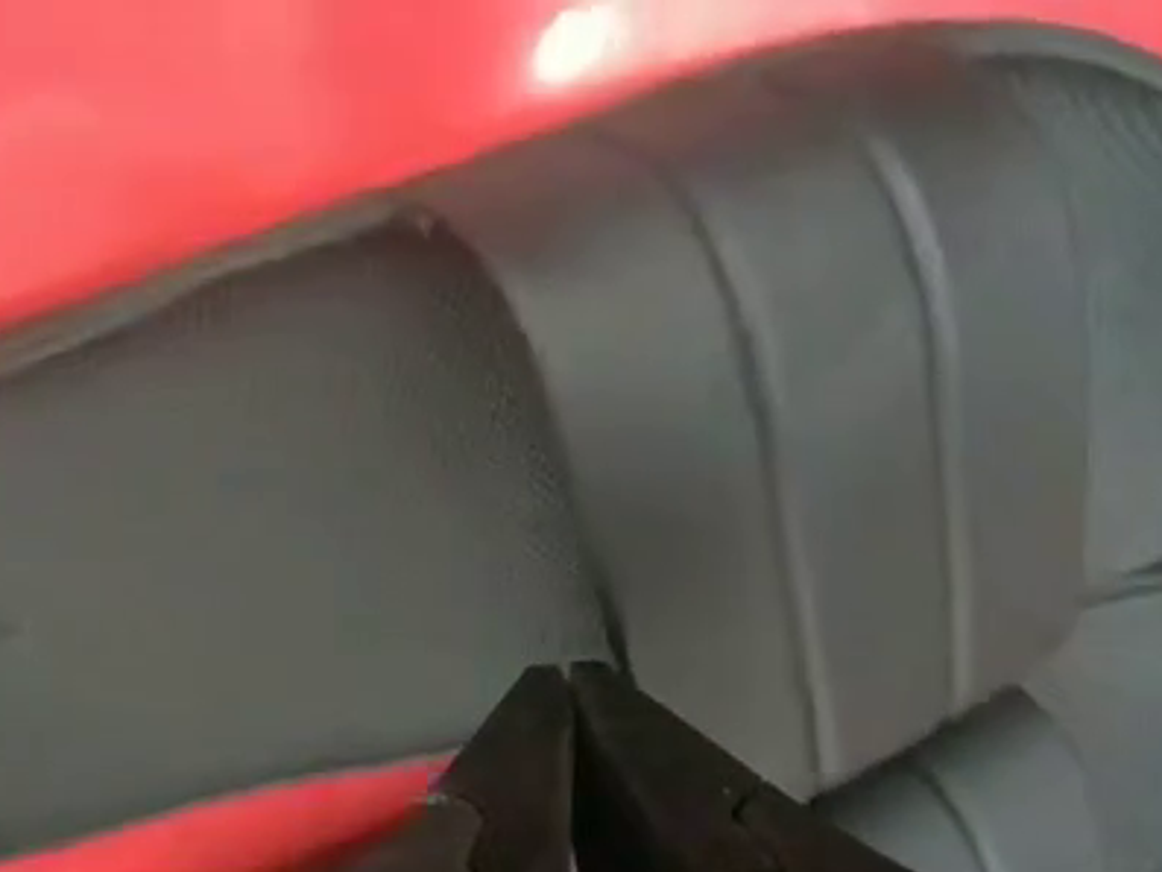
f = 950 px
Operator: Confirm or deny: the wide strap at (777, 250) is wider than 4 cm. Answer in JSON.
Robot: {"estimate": true}
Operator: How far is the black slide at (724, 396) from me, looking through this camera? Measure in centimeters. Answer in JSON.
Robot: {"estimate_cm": 12.0}
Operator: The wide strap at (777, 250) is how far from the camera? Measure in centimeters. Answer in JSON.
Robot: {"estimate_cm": 11.6}
